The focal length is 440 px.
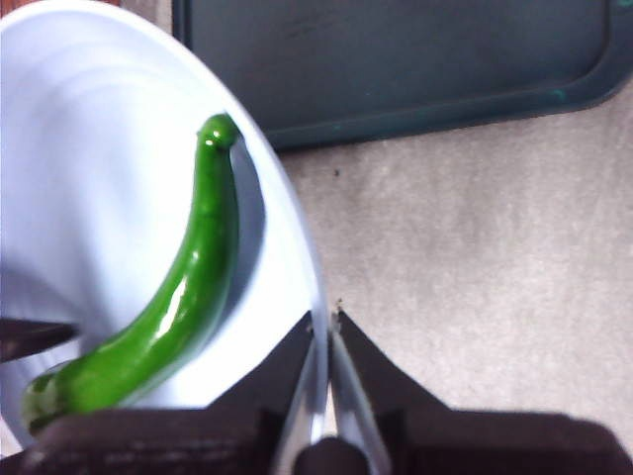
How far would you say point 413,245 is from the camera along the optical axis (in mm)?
235

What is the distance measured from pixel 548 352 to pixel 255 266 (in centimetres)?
14.1

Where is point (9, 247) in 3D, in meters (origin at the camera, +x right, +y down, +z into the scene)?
(-0.136, 0.005, 0.193)

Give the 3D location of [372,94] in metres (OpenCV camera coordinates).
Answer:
(0.026, -0.077, 0.242)

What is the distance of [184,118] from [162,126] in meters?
0.012

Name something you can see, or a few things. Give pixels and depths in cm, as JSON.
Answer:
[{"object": "plate", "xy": [90, 148], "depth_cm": 17.4}, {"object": "pepper", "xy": [189, 298], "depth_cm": 15.0}]

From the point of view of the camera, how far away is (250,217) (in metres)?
0.152

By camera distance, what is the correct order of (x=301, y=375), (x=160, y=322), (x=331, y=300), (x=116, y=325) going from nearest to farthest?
(x=301, y=375) < (x=160, y=322) < (x=116, y=325) < (x=331, y=300)

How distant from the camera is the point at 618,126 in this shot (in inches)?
7.44

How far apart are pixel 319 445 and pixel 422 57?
0.677 feet

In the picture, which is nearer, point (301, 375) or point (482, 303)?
point (301, 375)

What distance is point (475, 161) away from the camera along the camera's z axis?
0.219 m

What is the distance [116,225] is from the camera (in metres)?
0.179

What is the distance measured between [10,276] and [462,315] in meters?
0.209

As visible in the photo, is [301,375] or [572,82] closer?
[301,375]

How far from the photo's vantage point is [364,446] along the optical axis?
0.276ft

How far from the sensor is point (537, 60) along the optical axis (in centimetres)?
20.1

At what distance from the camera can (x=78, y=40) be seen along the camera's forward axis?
0.150 m
